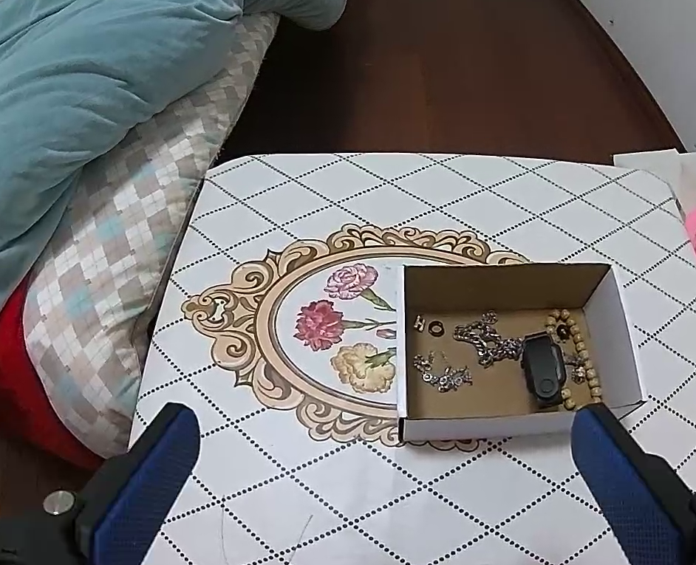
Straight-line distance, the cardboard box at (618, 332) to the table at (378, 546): 0.25m.
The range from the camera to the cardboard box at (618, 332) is 0.31m.
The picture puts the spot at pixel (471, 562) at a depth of 0.29m.
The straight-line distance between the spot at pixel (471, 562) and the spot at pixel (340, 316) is 0.24m.
